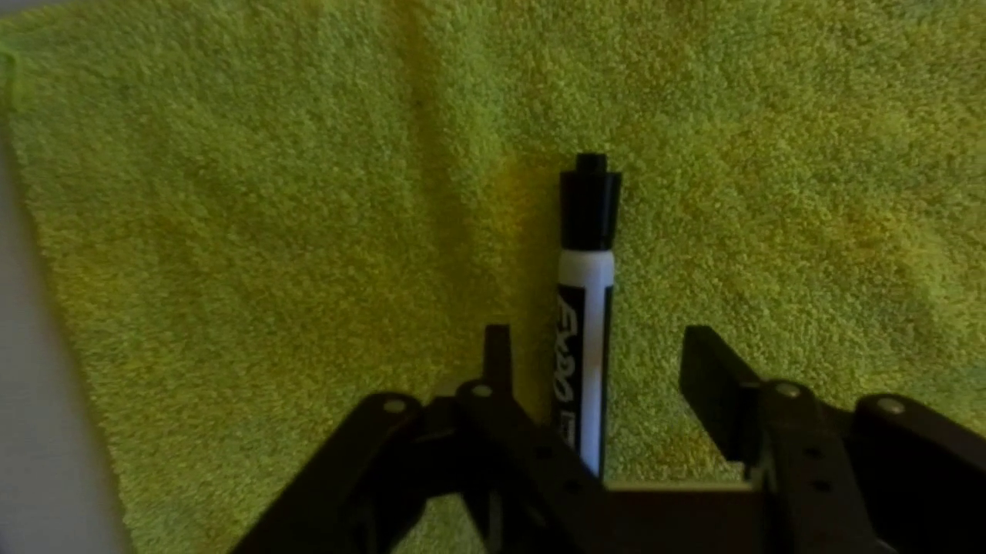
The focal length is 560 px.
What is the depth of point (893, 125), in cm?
17.1
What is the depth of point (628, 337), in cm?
18.6
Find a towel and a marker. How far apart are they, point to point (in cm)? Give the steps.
Towel: pixel (269, 231), depth ≈ 18.1 cm
Marker: pixel (588, 270), depth ≈ 16.9 cm
Offset across the image ≈ 10.1 cm
Depth offset = 18.1 - 16.9 = 1.2 cm
Distance = √(offset across the image² + depth offset²) = √(10.1² + 1.2²) = 10.2 cm
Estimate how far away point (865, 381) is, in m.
0.186
